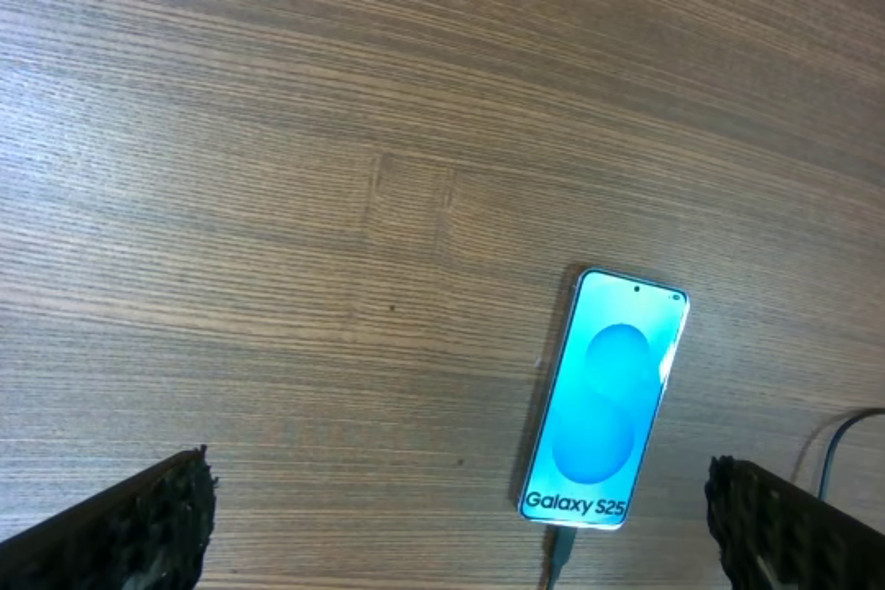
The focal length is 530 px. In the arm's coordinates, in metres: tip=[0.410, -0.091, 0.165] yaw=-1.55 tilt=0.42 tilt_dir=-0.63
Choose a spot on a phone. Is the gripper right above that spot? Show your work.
Phone: at (628, 313)
Spot straight below the gripper: (376, 318)
Error right in the picture ≈ 0.137 m
Error up in the picture ≈ -0.001 m
Picture right, in the arm's axes = (cos(yaw), sin(yaw)) = (cos(-1.55), sin(-1.55)) = (0.021, -1.000)
Picture up, in the arm's axes = (-sin(yaw), cos(yaw)) = (1.000, 0.021)
Move = error right × picture right + error up × picture up = 0.137 × (0.021, -1.000) + (-0.001) × (1.000, 0.021) = (0.002, -0.137) m
Target = tip + move = (0.410, -0.091) + (0.002, -0.137) = (0.412, -0.228) m
Distance to move = √(0.002² + (-0.137)²) = 0.137 m
Lined up (within 0.02 m)? 0.137 ≥ 0.02, so no
